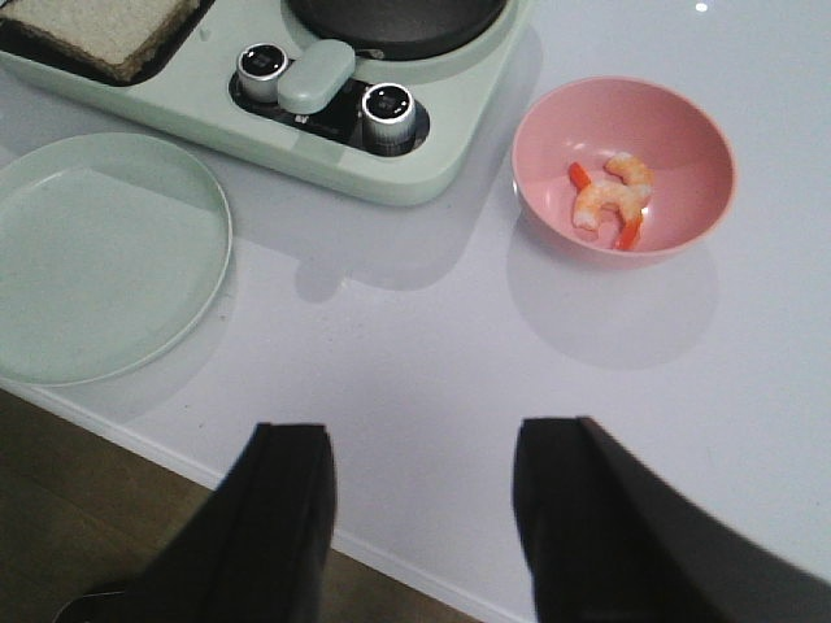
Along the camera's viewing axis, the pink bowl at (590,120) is 43.2cm out.
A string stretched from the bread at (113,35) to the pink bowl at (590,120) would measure 31.6cm.
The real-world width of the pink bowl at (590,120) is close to 13.0cm.
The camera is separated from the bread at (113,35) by 41.6cm.
